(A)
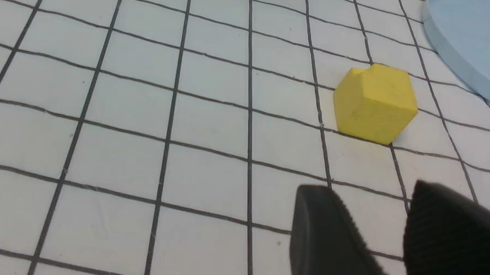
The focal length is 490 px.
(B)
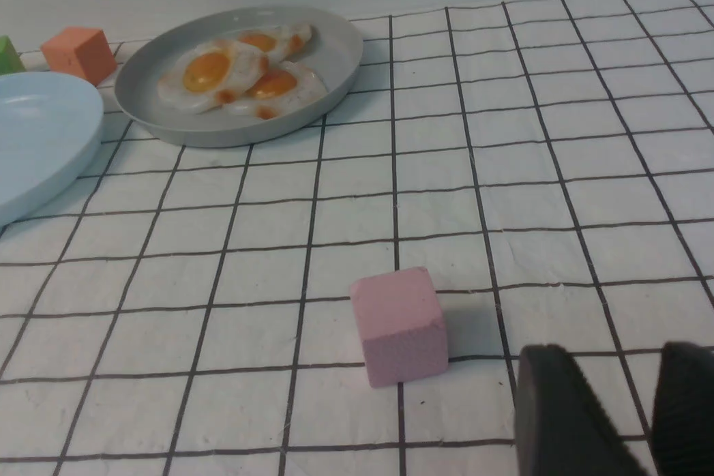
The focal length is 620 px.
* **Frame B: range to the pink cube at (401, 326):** 9.8 inches
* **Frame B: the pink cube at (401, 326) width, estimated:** 1.4 inches
